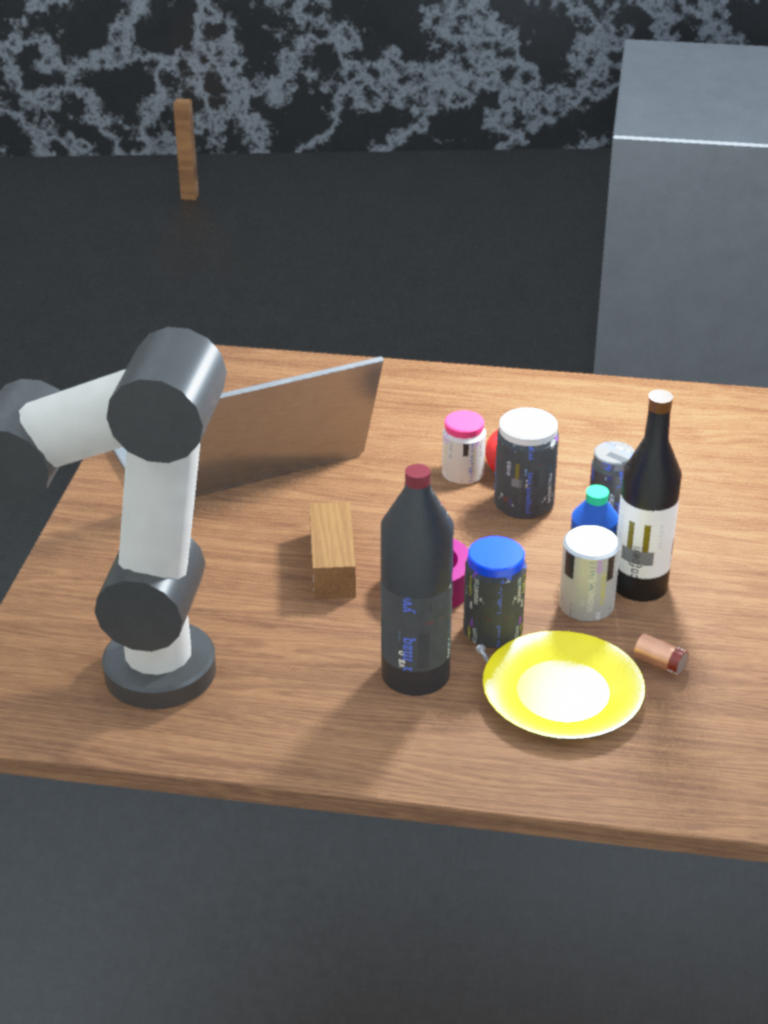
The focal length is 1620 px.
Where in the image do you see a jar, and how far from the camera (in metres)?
(526,463), 2.284 metres

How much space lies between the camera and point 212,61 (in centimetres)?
534.0

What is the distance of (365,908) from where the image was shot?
282.1 cm

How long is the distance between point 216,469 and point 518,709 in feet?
2.052

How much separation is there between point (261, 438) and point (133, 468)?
507mm

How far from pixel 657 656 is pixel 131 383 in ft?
2.507

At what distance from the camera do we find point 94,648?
6.934 feet

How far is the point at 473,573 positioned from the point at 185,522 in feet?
1.260

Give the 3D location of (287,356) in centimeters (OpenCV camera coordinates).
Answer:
(-16.3, -26.2, 273.4)

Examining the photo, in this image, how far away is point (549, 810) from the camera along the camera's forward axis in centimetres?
187.4

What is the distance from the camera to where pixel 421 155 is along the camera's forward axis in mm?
5507

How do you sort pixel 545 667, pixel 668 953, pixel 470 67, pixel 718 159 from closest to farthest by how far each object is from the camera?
pixel 545 667, pixel 668 953, pixel 718 159, pixel 470 67

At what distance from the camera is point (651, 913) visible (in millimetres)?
2810

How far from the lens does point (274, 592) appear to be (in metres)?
2.209

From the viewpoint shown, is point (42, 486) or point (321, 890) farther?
point (321, 890)

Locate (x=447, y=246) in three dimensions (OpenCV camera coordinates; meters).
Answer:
(0.193, -0.809, 4.938)

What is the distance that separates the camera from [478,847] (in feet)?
9.634

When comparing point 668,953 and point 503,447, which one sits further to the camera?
point 668,953
